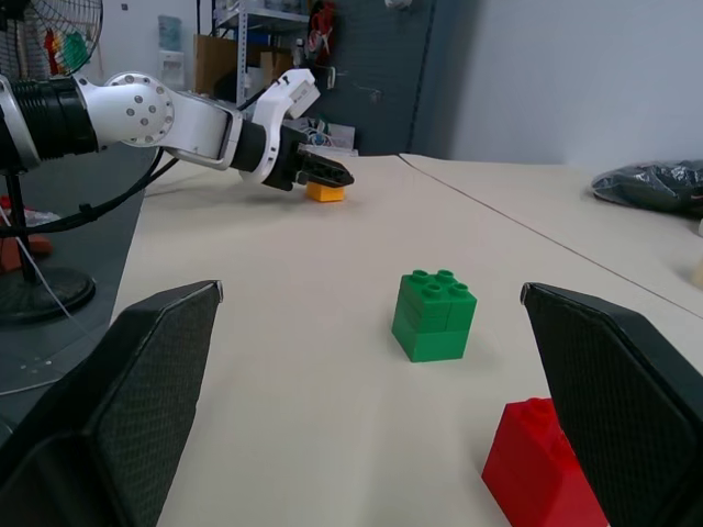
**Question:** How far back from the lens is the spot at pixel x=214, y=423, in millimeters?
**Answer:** Roughly 180 millimeters from the viewpoint.

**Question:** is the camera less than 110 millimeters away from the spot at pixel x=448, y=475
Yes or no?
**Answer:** No.

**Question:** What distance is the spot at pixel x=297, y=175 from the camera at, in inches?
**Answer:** 17.2 inches.

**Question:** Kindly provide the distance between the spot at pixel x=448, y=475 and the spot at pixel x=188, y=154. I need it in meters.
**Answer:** Just about 0.328 meters.

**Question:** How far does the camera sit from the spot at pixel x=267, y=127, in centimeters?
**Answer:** Its depth is about 40.6 centimeters.

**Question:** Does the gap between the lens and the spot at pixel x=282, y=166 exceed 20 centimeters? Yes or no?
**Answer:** Yes.

